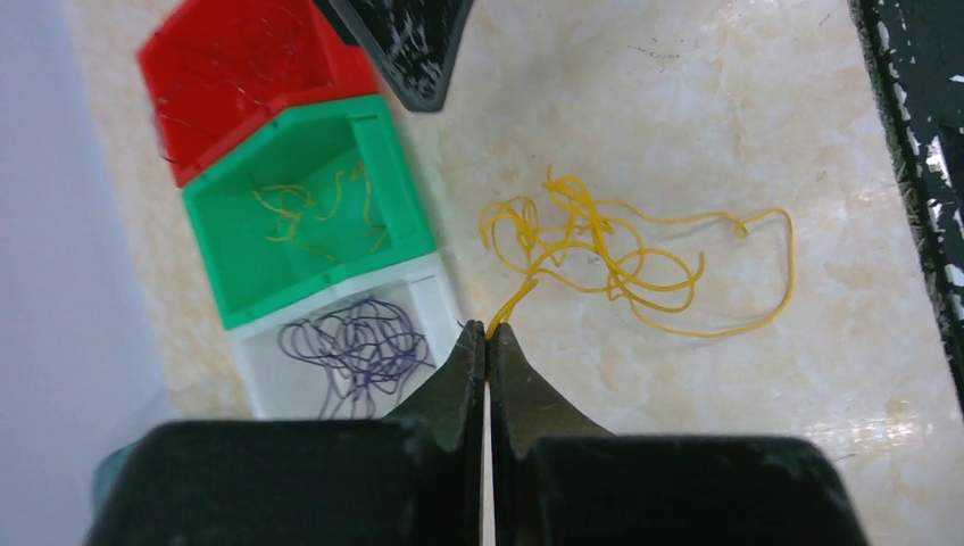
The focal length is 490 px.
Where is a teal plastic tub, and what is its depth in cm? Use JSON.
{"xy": [316, 176], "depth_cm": 42.4}
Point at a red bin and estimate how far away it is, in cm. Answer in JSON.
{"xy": [242, 59], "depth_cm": 42.9}
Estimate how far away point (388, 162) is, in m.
0.35
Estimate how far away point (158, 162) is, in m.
0.53
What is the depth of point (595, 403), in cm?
34.0
